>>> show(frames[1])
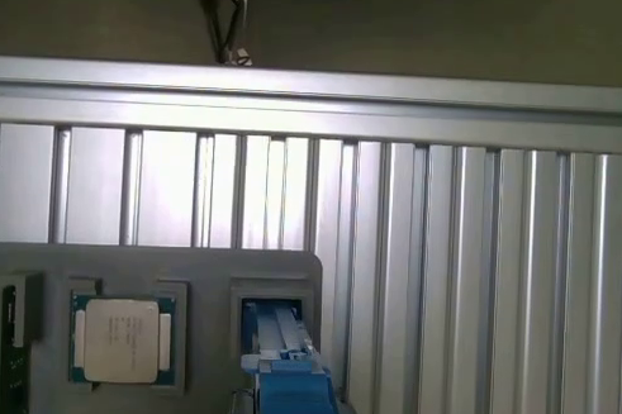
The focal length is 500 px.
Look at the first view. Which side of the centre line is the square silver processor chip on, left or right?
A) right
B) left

B)

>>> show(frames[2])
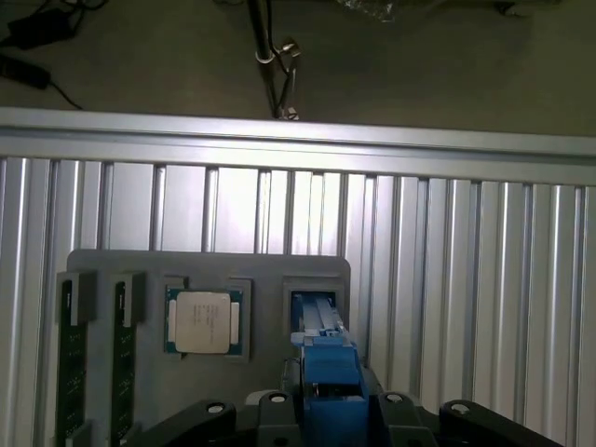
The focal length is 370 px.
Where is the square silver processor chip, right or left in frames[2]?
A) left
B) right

A)

